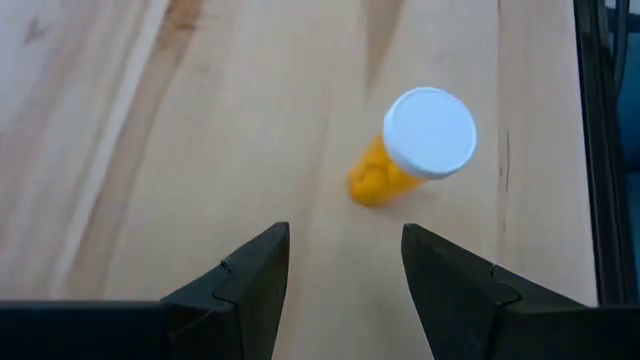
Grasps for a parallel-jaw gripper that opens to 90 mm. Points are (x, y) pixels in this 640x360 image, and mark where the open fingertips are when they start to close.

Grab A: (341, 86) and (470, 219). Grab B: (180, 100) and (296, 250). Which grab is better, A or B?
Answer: A

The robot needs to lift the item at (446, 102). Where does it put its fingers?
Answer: [[344, 115], [435, 219]]

